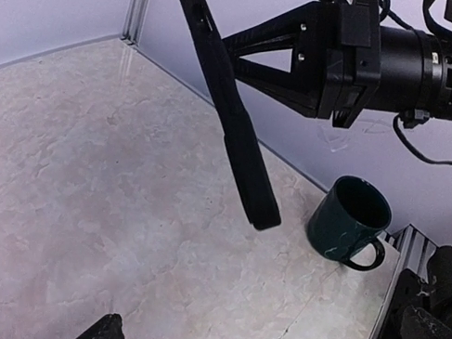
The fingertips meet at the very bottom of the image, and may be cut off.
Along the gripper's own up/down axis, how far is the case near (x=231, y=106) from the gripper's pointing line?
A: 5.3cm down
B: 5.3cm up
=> B
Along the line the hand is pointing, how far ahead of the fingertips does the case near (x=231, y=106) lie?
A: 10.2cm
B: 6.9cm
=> B
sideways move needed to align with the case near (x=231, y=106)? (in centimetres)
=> 1.2cm left
